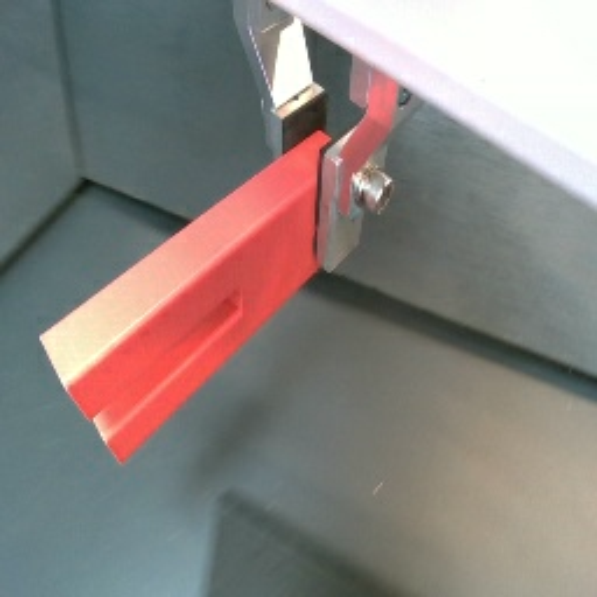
point column 514, row 542 distance to camera - 16.0 centimetres
point column 355, row 409 camera range - 19.3 centimetres
measured depth of point column 159, row 115 - 26.0 centimetres
point column 281, row 47 camera distance - 13.3 centimetres
depth to point column 248, row 94 - 23.9 centimetres
